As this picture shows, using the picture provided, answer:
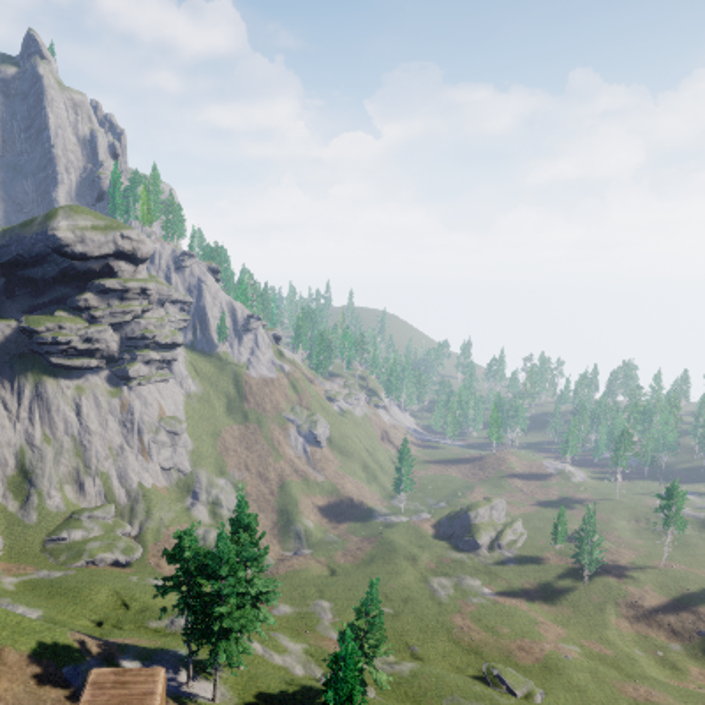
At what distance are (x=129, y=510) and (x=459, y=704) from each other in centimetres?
4802

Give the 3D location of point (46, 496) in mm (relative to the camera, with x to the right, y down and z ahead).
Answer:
(-39564, 18663, 66252)

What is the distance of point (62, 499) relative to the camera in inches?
2653

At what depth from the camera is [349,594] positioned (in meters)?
66.5

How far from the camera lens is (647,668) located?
200 ft

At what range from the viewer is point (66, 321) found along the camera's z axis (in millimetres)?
74530

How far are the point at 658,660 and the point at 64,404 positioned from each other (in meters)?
79.0

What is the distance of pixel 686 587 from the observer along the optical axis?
76.9 m

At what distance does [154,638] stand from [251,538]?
49.3 ft

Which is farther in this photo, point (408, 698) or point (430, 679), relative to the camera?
point (430, 679)

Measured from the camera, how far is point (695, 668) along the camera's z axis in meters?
64.0

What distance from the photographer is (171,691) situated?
118 ft

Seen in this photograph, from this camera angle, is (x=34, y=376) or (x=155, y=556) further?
(x=34, y=376)

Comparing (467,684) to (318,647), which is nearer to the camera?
(467,684)

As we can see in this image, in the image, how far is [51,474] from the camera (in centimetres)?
6823

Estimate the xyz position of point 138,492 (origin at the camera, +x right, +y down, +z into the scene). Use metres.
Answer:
(-30.33, 19.95, 74.25)

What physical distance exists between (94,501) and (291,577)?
2858cm

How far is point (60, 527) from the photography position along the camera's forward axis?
2516 inches

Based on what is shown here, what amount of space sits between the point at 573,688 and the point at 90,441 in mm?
63550

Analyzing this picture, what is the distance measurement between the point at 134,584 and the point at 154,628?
1009cm

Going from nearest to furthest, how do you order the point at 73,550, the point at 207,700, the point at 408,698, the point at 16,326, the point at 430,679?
the point at 207,700 < the point at 408,698 < the point at 430,679 < the point at 73,550 < the point at 16,326

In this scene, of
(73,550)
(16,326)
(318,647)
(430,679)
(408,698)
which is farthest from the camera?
(16,326)

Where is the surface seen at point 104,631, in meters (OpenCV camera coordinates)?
(-22.41, 25.39, 46.00)
